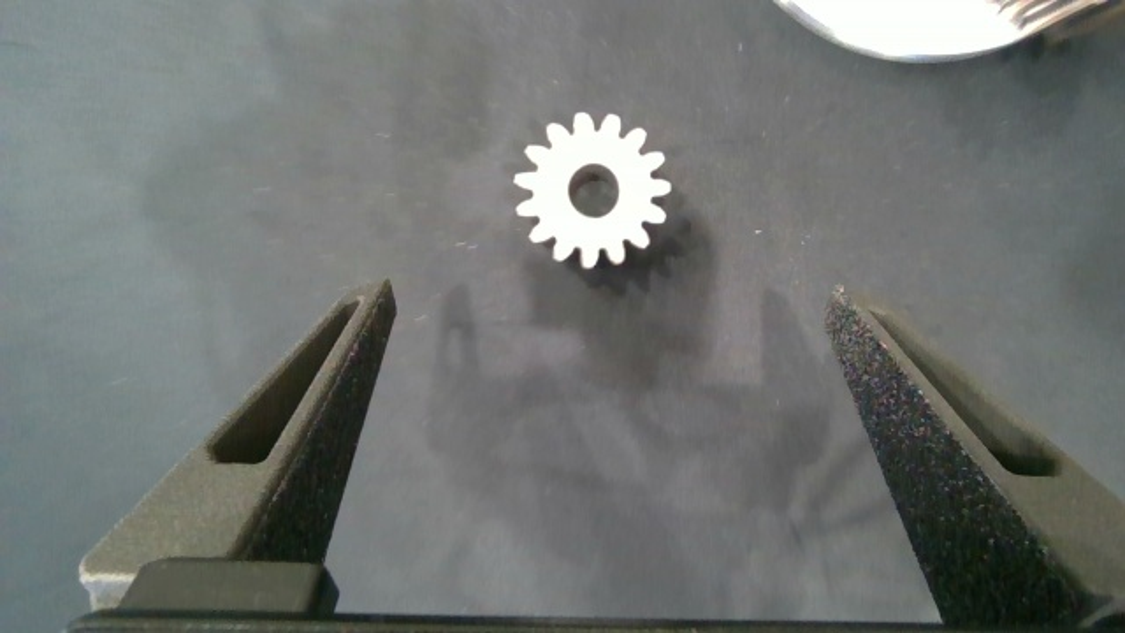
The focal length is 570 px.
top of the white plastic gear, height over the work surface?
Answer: 2.6 centimeters
